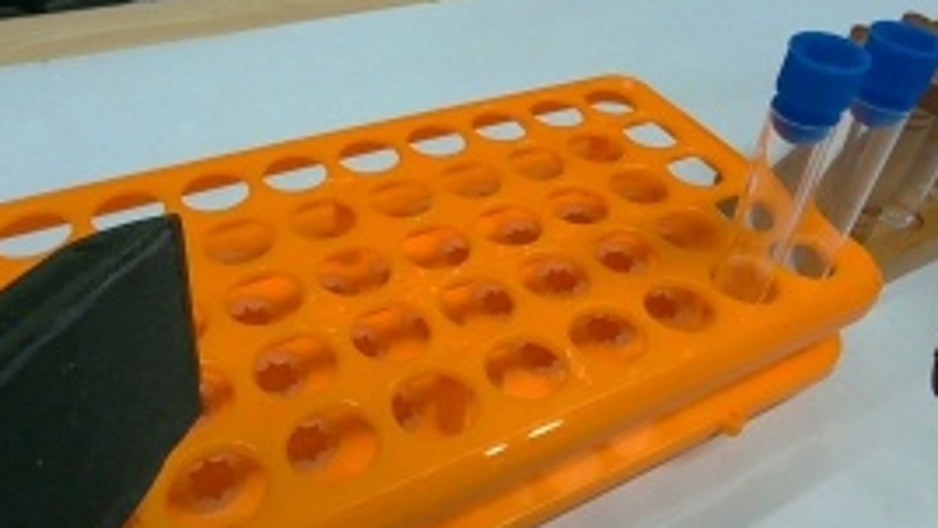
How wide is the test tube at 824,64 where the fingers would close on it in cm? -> 1.5
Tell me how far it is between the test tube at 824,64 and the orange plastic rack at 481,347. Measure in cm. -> 9.6
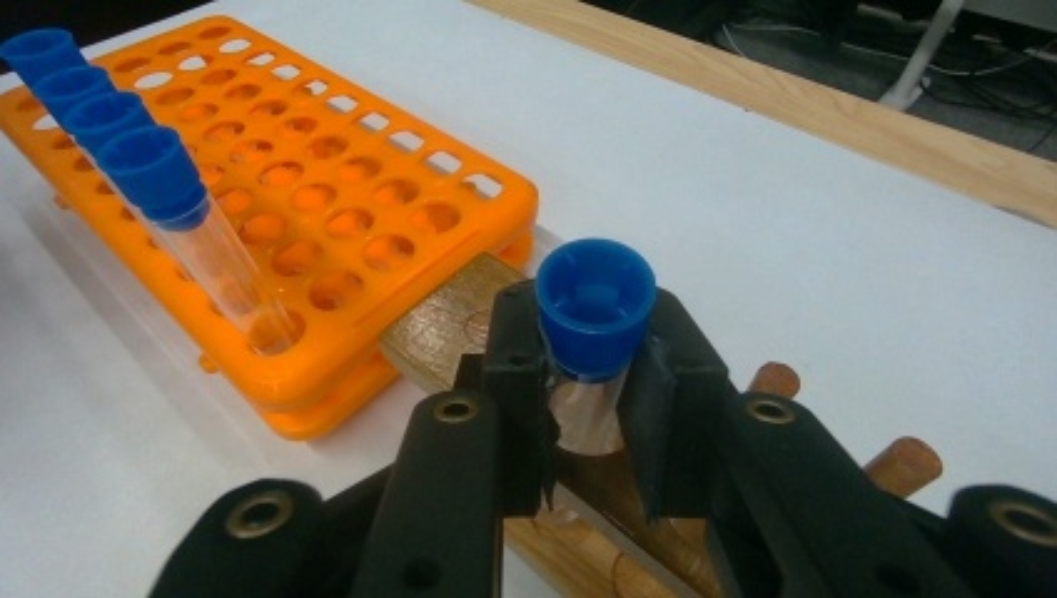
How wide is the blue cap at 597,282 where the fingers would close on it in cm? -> 1.6
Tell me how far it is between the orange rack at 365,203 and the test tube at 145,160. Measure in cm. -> 8.9
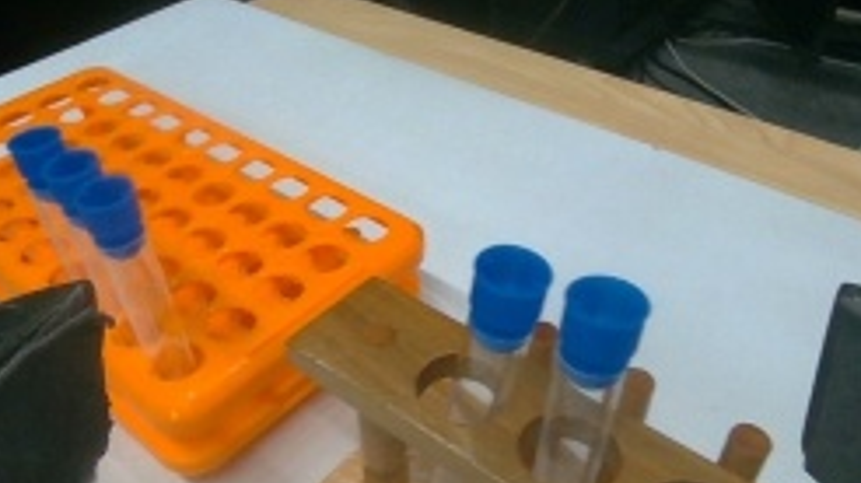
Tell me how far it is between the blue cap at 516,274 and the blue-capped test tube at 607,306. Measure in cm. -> 1.9
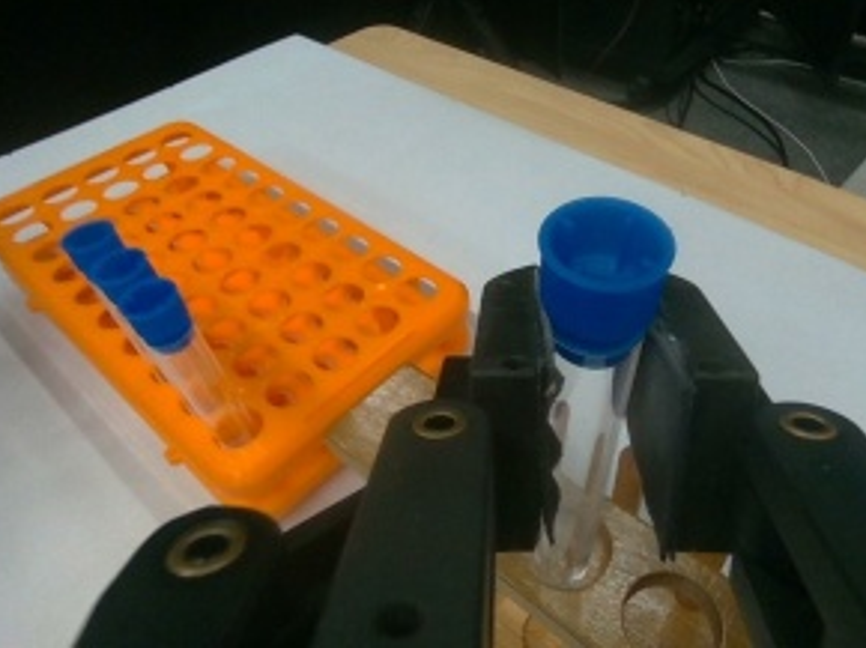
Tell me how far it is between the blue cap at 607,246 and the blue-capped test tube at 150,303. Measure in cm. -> 16.2
